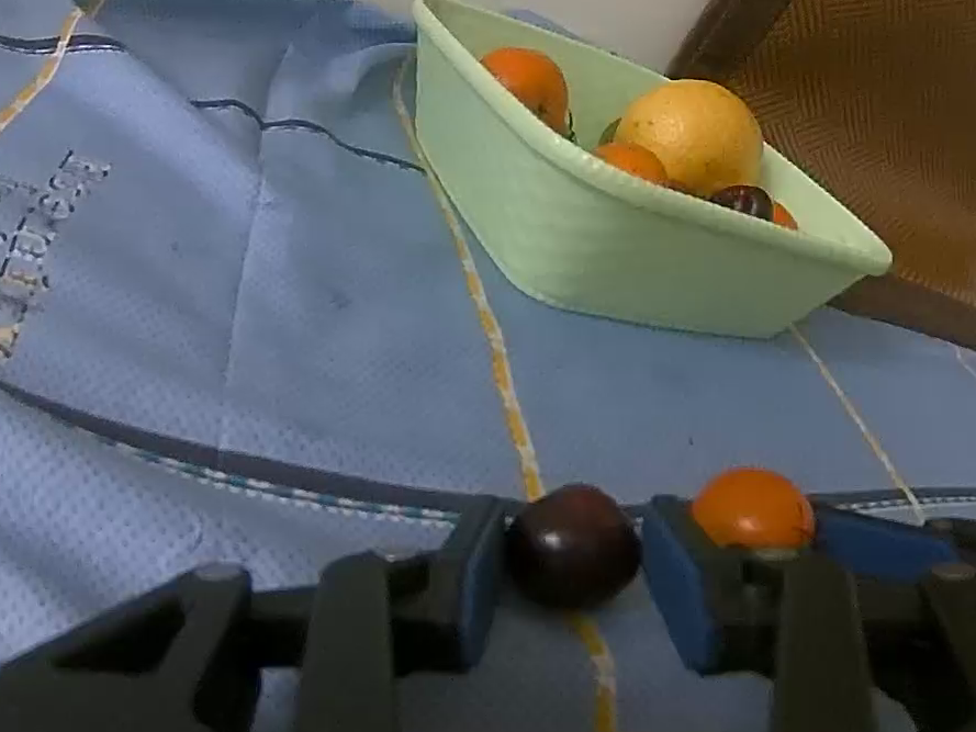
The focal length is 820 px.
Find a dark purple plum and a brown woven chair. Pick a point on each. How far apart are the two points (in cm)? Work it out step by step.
Dark purple plum: pixel (572, 547), depth ~ 14.4 cm
Brown woven chair: pixel (916, 45), depth ~ 46.6 cm
Gap across the image ~ 30.3 cm
Depth gap = 46.6 - 14.4 = 32.2 cm
Distance = sqrt(gap across the image**2 + depth gap**2) = sqrt(30.3**2 + 32.2**2) = 44.2 cm
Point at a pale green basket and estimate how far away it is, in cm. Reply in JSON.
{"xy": [652, 254], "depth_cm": 24.8}
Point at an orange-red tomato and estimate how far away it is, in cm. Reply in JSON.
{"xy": [753, 508], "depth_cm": 18.3}
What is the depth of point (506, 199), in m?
0.247
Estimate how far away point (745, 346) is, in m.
0.305
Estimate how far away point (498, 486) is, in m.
0.182
